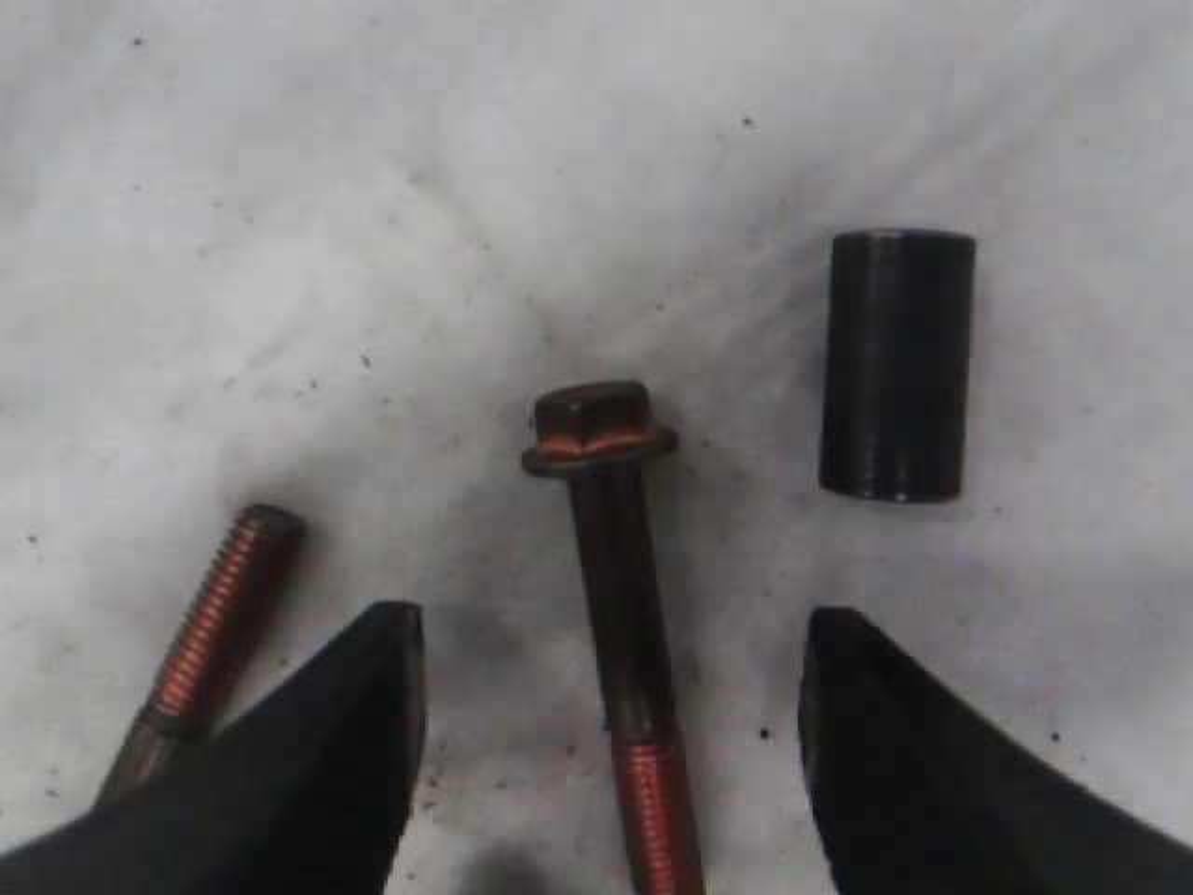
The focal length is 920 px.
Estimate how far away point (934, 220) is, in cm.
12.7
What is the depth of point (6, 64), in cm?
12.1
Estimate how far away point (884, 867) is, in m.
0.106
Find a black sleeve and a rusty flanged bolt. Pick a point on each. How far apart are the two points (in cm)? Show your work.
Black sleeve: at (895, 364), depth ≈ 11.4 cm
Rusty flanged bolt: at (619, 597), depth ≈ 11.9 cm
Gap in the image plane ≈ 4.5 cm
Depth gap = 11.9 - 11.4 = 0.5 cm
Distance = sqrt(gap in the image plane^2 + depth gap^2) = sqrt(4.5^2 + 0.5^2) = 4.5 cm
